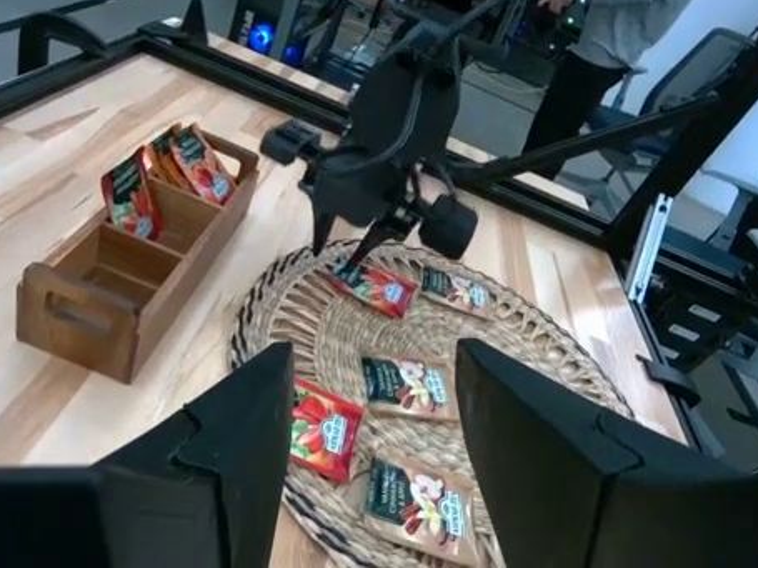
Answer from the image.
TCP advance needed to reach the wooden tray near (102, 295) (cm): 19.2
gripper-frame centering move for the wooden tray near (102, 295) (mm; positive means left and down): [143, 63]
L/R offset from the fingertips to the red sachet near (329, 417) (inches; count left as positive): 0.5
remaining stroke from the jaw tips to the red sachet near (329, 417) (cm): 22.0
